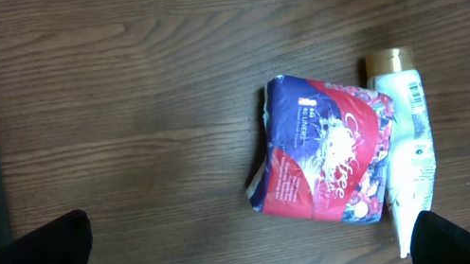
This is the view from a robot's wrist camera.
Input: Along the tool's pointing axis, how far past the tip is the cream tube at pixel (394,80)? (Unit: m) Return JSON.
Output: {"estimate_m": 0.226}
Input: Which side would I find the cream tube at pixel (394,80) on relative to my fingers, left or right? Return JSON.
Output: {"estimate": "right"}
